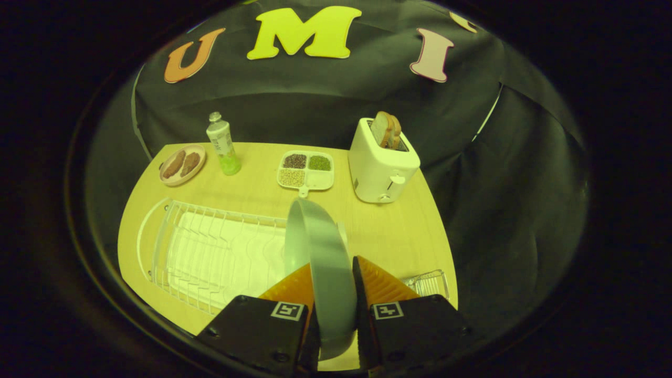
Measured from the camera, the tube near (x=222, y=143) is 34.2 cm away.
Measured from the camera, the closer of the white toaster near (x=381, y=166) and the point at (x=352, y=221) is the white toaster near (x=381, y=166).
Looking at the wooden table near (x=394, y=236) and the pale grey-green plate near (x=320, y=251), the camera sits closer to the pale grey-green plate.
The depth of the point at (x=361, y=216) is 42.7 cm.
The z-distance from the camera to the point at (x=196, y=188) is 37.3 cm.
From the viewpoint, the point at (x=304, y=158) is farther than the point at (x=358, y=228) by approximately 10.6 cm.
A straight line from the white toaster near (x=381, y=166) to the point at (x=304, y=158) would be 25.8 cm long.
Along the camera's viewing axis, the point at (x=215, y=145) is 33.5 cm out.
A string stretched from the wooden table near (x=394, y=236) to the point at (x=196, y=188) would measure 59.6 cm.
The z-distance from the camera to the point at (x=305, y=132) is 61.6 cm.
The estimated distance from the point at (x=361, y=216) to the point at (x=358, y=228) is 4.0 cm.
